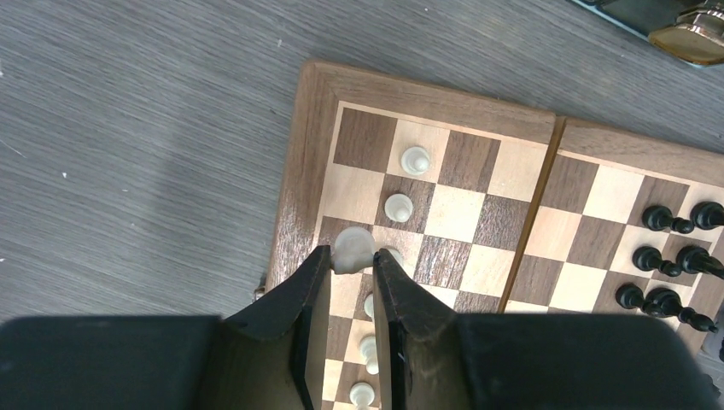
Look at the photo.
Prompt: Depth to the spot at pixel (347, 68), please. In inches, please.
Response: About 7.7 inches

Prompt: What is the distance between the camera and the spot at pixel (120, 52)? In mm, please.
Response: About 212 millimeters

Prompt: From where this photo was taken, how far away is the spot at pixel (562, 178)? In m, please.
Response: About 0.214 meters

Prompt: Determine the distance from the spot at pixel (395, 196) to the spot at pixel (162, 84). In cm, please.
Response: About 15.3 centimeters

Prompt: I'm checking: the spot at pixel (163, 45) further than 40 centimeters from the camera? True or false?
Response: False

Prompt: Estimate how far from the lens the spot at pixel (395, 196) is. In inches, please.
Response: About 8.1 inches

